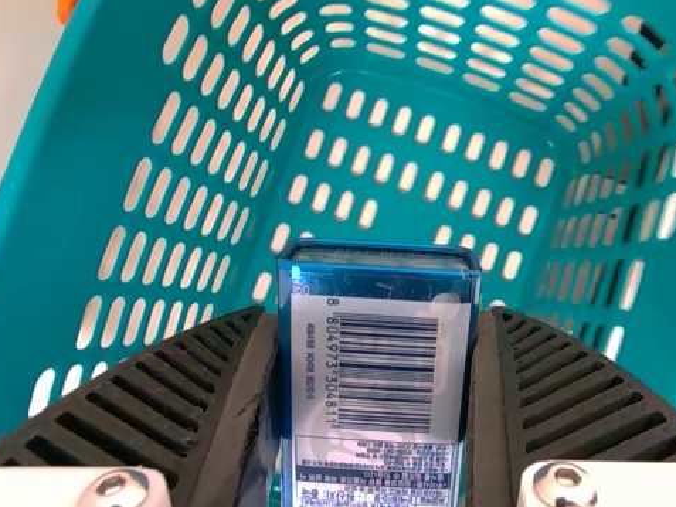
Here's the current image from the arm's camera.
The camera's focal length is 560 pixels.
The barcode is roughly 2.0 cm across.
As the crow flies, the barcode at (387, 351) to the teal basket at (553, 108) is 30.2 cm.
